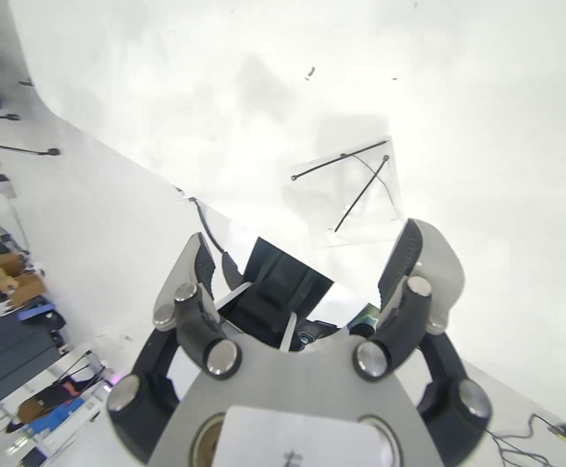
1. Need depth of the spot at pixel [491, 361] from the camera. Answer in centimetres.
23.5 cm
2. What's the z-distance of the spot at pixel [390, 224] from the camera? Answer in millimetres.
218 mm
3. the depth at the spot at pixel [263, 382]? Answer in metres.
0.055 m
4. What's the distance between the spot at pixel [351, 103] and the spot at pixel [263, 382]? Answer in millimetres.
214 mm
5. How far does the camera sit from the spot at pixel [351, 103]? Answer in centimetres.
18.9 cm
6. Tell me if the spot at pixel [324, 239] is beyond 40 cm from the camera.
nope
